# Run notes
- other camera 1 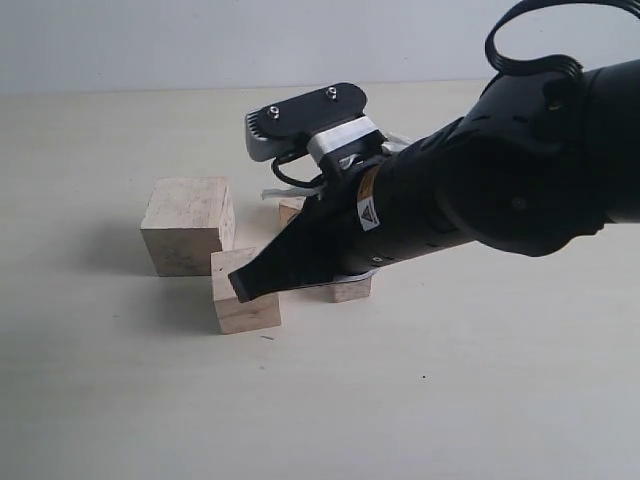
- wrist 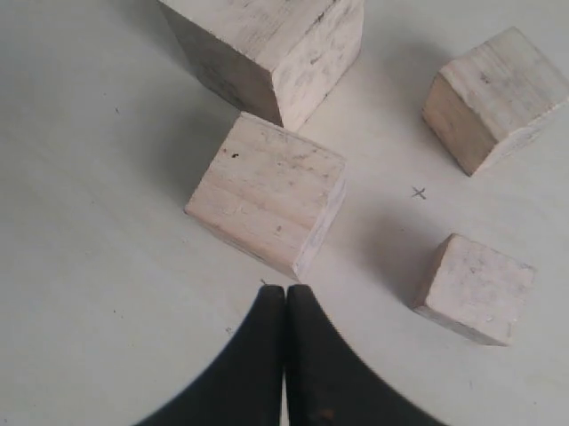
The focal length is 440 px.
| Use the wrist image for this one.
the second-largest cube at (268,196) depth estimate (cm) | 21.0 |
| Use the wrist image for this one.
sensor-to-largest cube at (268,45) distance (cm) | 21.5 |
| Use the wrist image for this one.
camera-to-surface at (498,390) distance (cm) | 22.8 |
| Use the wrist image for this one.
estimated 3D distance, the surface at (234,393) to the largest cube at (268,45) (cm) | 17.9 |
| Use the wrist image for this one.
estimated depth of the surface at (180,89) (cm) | 30.9 |
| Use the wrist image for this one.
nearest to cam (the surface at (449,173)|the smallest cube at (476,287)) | smallest cube at (476,287) |
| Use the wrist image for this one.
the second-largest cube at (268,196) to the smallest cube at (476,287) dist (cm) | 10.7 |
